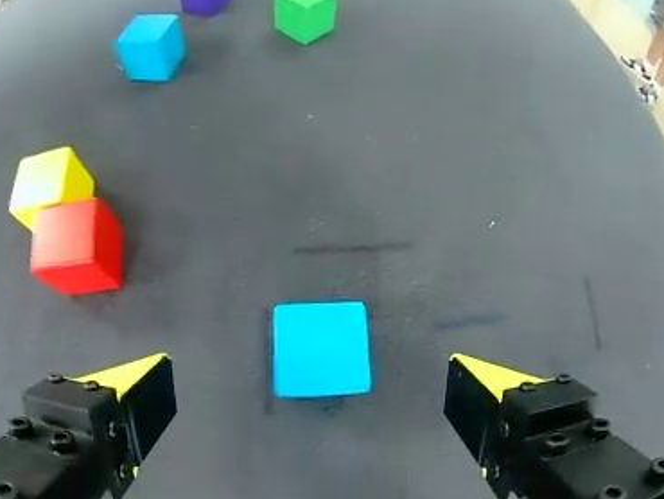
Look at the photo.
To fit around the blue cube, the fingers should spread 0.031 metres.
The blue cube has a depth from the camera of 0.116 metres.
